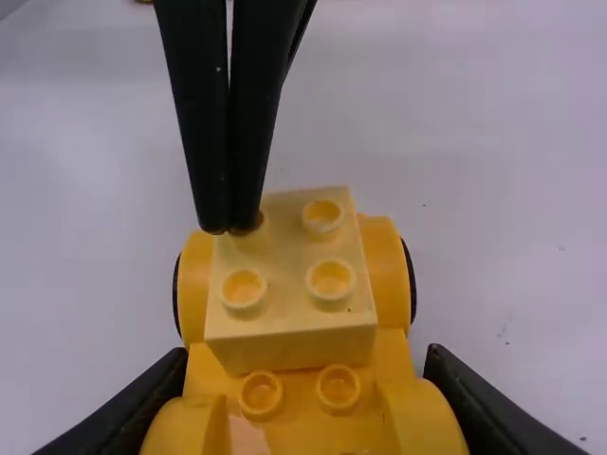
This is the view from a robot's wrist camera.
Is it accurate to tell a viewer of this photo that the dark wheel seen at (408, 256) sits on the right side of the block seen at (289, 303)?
yes

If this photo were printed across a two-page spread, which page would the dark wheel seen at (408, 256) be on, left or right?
right

